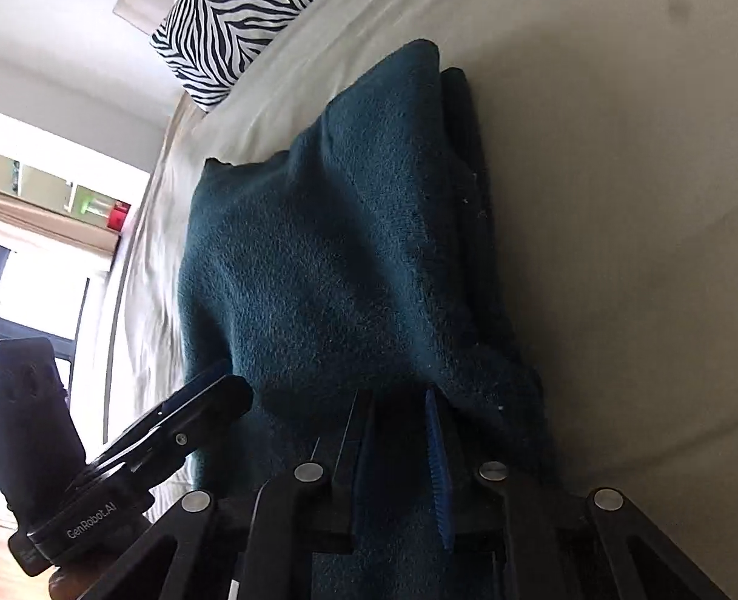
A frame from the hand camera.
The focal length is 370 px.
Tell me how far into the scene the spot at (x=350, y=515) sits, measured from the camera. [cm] The camera is 6.8 centimetres from the spot at (x=350, y=515).
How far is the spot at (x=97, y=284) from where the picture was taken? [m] About 2.013 metres from the camera.
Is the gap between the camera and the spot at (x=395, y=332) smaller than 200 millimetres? Yes
